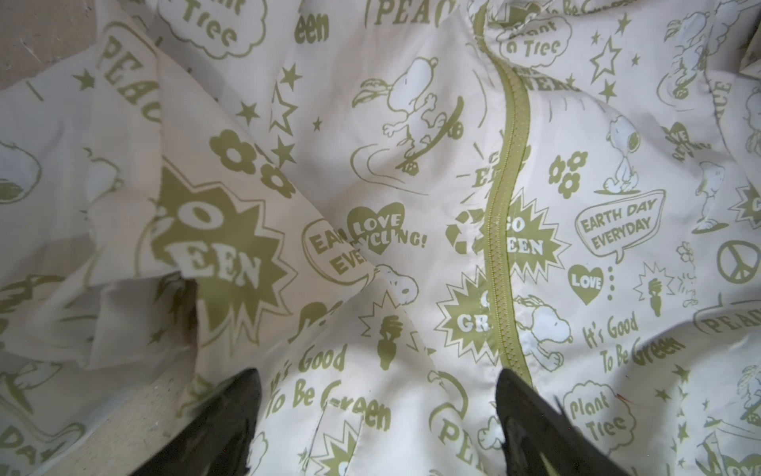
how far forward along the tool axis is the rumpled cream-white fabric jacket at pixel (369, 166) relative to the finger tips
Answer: 3.6 inches
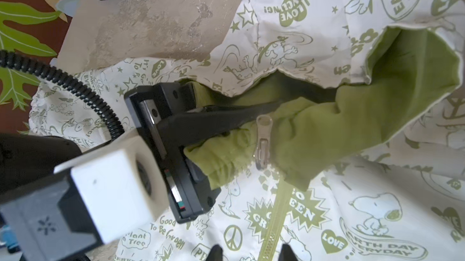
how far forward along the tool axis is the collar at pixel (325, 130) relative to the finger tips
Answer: 2.7 inches
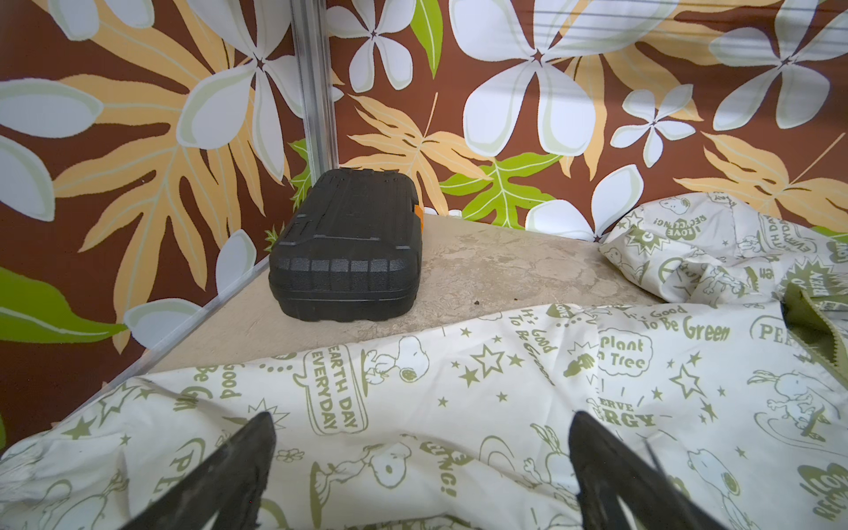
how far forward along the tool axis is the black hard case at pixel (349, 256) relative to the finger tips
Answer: 6.7 inches
